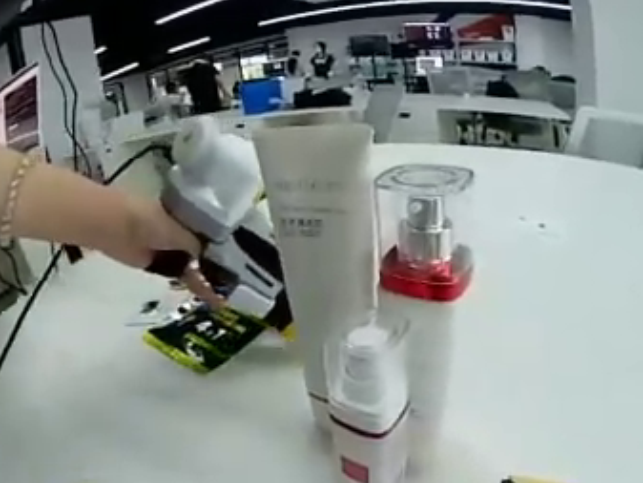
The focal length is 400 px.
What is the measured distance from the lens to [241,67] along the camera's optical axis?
558.4 centimetres

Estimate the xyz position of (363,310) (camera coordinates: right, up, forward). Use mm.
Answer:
(21, -34, 199)

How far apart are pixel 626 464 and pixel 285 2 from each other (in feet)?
20.285

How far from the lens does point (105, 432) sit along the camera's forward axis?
257 millimetres

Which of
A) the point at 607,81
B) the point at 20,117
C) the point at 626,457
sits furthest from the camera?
the point at 607,81

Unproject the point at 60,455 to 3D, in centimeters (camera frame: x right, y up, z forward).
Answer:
(-20.6, -15.8, 23.4)

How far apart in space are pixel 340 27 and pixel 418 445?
6230mm

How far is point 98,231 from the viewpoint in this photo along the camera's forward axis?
0.281 meters

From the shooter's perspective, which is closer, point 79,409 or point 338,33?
point 79,409

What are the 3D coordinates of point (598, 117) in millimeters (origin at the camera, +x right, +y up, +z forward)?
(788, 395, 928)

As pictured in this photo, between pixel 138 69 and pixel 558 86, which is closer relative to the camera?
pixel 558 86

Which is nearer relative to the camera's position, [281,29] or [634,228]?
[634,228]

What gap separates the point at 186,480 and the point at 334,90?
275.2cm

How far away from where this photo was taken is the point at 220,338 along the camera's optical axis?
0.356 m

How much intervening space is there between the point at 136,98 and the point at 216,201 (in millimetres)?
6076

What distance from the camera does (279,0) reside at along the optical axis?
5073 mm

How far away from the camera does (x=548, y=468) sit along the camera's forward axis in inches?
7.49

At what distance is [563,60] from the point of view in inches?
186.42

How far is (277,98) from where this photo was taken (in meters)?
2.897

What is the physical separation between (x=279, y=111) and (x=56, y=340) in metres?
2.712

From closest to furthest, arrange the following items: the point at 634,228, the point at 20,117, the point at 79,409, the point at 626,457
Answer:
the point at 626,457 → the point at 79,409 → the point at 634,228 → the point at 20,117

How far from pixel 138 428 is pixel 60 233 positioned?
16.4cm

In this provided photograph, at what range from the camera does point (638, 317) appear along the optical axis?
308 millimetres
